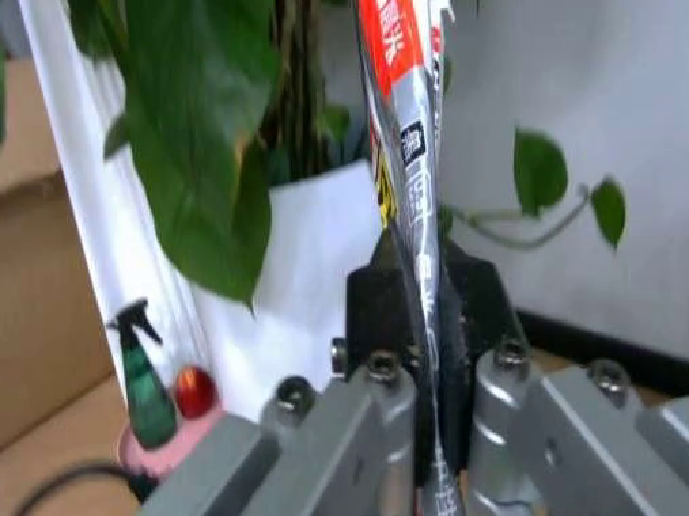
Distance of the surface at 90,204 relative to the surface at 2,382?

~36.1 centimeters.

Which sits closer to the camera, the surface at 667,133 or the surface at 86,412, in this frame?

The surface at 667,133.

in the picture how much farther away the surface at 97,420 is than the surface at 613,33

~34.9 centimeters.

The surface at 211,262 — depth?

~43.7 centimeters.

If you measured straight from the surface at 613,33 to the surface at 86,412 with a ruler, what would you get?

~117.4 centimeters.

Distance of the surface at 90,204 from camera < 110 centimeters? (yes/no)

Yes.

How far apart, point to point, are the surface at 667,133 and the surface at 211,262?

~65.5 centimeters.

